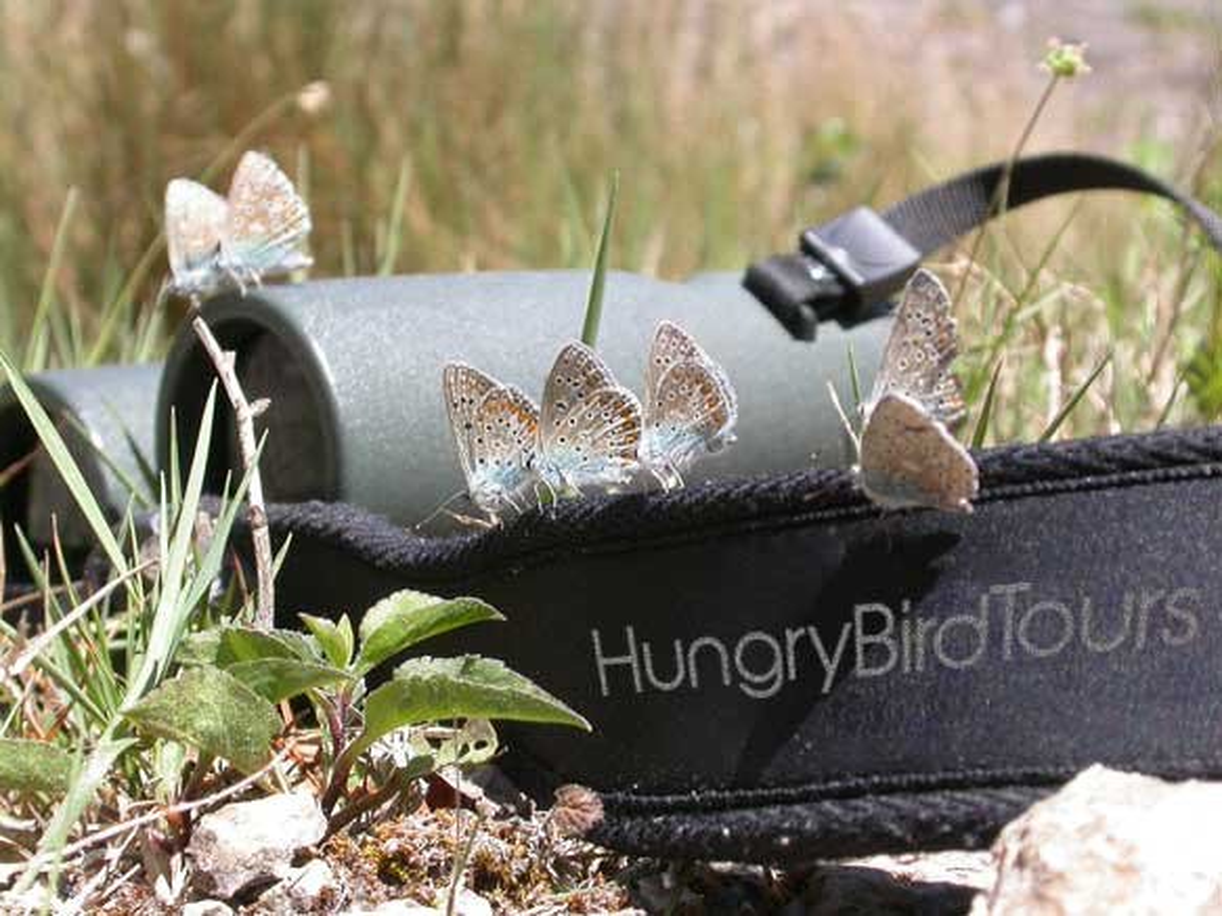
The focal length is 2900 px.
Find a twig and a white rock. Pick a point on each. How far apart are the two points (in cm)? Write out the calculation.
Twig: pixel (250, 470), depth ≈ 44.2 cm
White rock: pixel (254, 841), depth ≈ 41.2 cm
Difference across the image ≈ 5.3 cm
Depth difference = 44.2 − 41.2 = 3.0 cm
Straight-line distance = √(difference across the image² + depth difference²) = √(5.3² + 3.0²) = 6.1 cm
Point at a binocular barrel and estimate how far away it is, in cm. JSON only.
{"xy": [504, 334], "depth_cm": 52.8}
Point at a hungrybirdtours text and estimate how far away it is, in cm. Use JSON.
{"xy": [900, 642], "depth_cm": 40.9}
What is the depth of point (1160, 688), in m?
0.404
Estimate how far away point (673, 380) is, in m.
0.434
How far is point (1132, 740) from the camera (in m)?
0.401
